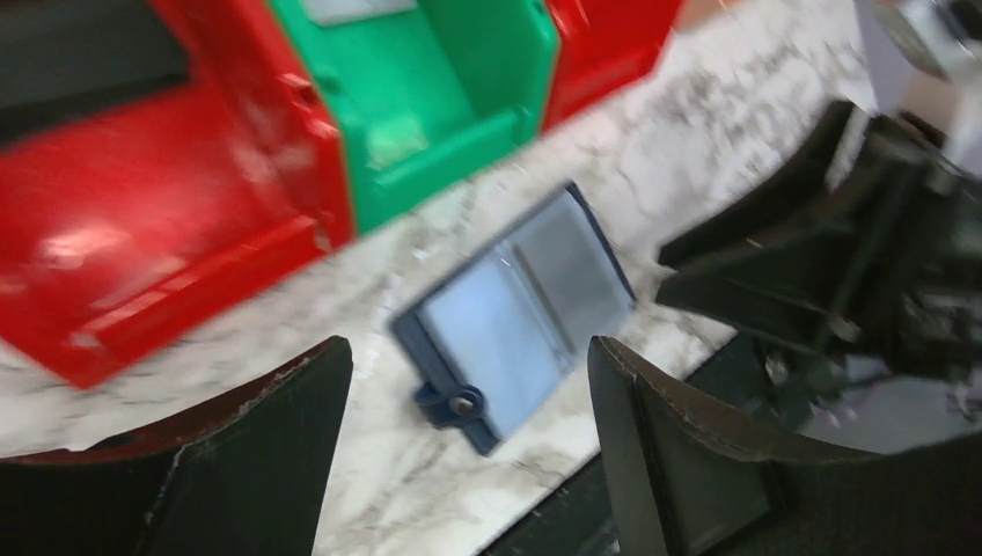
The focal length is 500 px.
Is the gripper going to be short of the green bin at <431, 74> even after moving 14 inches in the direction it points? No
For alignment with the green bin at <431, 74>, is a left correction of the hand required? Yes
